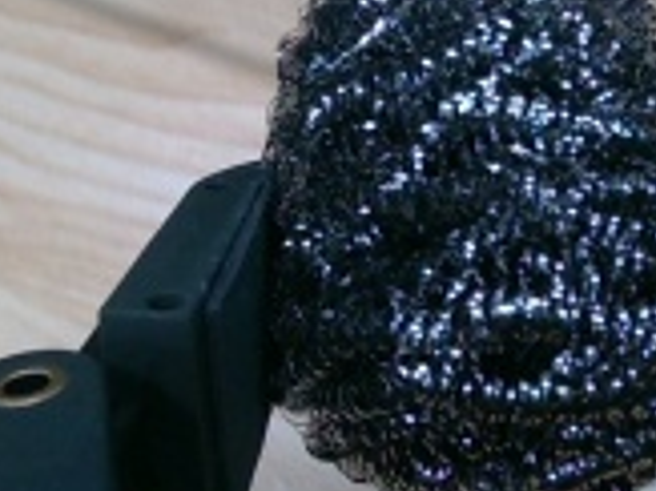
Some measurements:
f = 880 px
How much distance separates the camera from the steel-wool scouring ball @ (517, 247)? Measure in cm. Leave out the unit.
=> 7.6
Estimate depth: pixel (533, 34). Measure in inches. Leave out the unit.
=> 3.3
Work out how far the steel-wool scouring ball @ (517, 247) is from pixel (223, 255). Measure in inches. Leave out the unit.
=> 1.1
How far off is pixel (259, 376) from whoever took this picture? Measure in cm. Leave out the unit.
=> 9.0
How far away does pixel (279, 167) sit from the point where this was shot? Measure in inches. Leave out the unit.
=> 3.7
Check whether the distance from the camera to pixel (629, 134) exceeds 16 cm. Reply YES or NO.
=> NO.
